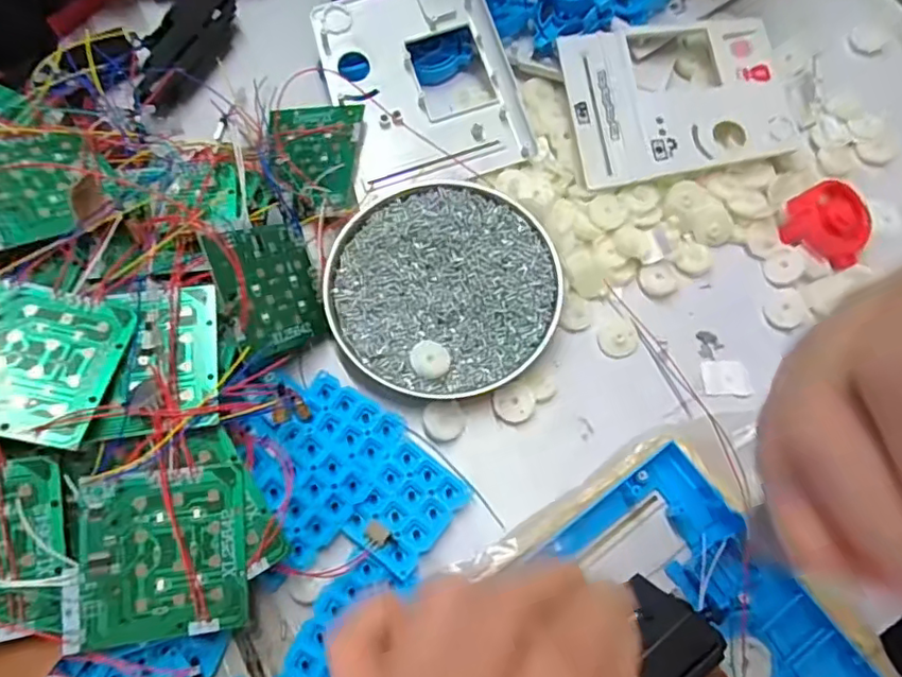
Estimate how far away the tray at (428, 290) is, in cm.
36.5
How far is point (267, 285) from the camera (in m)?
0.33
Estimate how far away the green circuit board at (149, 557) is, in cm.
26.9
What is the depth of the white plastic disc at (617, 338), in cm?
36.7
